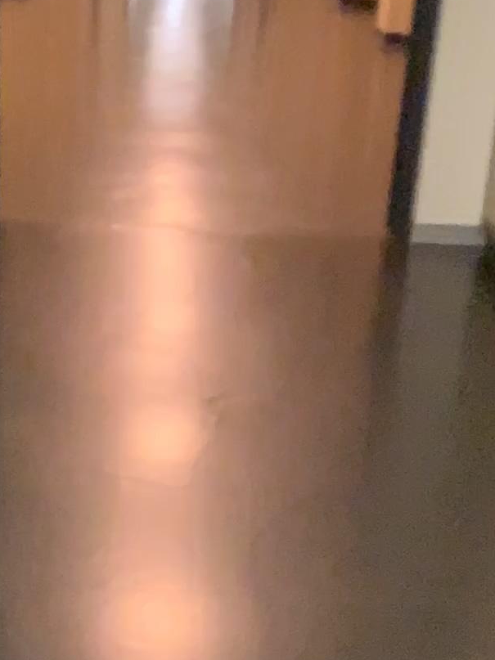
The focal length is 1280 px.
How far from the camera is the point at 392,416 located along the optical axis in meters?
3.63

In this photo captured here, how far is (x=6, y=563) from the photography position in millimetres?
2729

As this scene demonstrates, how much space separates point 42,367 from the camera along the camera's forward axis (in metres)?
3.77

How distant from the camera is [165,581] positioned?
2715 millimetres

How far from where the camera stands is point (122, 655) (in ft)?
8.00

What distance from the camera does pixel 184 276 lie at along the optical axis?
15.2 feet

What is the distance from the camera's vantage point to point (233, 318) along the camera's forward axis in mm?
4274

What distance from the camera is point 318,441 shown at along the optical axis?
344cm
